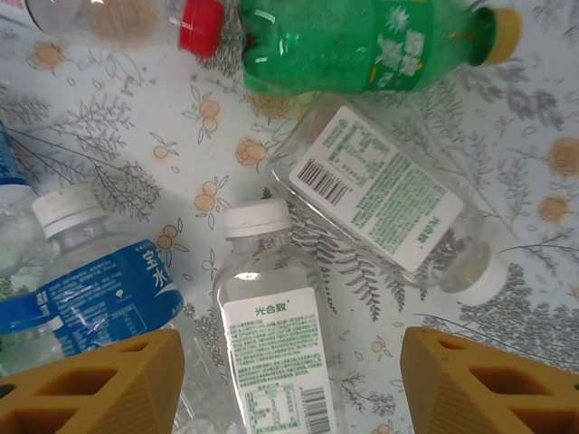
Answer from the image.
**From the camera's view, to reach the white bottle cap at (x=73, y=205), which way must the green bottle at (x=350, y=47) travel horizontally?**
left

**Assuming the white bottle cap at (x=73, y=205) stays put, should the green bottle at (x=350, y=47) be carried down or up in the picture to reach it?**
down

